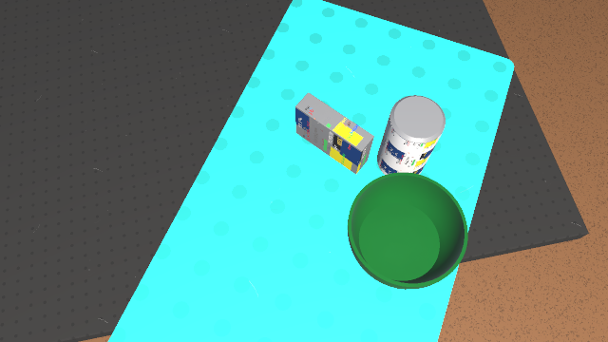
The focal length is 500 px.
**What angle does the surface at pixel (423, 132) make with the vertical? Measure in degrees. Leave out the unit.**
90

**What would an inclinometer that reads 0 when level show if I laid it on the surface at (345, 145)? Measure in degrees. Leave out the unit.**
89

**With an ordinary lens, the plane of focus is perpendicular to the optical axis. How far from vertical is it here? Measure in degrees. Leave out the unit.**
66

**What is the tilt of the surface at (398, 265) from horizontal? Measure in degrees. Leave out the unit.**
0

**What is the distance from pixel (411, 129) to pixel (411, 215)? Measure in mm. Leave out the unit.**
134

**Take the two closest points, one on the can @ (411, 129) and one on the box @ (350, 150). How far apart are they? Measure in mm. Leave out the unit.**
13

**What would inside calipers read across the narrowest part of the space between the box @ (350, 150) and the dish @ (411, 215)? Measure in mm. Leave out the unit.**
38

